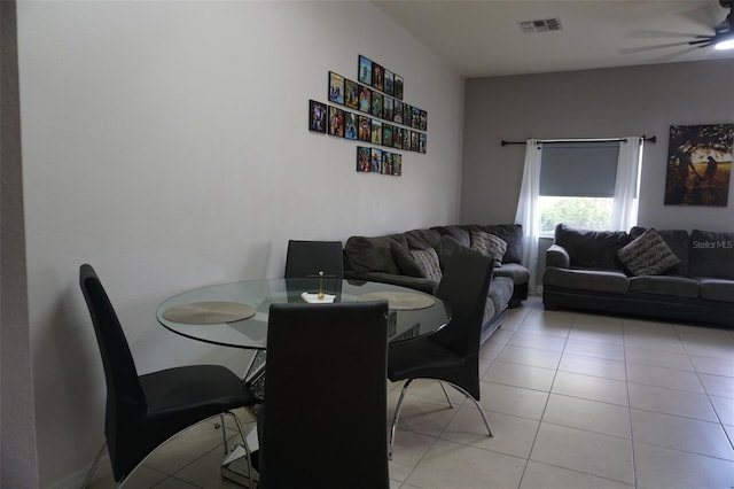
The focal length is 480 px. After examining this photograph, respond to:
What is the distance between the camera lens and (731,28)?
3.84 m

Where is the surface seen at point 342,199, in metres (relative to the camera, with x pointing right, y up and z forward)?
(-0.19, 0.36, 3.79)

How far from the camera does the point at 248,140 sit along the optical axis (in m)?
2.80

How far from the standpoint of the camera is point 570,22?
14.1ft

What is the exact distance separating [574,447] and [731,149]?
15.1ft

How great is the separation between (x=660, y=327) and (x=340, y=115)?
12.1 ft

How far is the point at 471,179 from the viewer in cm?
660

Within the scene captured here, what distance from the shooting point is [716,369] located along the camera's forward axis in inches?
141

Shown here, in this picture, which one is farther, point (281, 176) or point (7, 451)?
point (281, 176)

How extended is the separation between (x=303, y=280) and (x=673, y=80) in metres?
5.16

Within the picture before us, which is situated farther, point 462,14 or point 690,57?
point 690,57

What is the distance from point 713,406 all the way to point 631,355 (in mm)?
945

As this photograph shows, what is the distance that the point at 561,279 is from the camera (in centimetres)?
523

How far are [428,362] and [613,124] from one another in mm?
4791

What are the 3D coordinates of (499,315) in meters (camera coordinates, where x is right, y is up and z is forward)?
(1.19, -0.64, 4.34)

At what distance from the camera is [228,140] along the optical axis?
2652 mm

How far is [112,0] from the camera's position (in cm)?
200

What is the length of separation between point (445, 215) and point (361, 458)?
491 centimetres

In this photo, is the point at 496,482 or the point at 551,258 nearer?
the point at 496,482

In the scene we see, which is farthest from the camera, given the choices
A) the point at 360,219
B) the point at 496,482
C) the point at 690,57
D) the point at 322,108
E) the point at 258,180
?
the point at 690,57

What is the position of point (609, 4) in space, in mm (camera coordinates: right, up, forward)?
(1947, 1928, 3871)

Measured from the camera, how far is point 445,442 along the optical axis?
8.06ft

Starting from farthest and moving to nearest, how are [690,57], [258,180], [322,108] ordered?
[690,57]
[322,108]
[258,180]
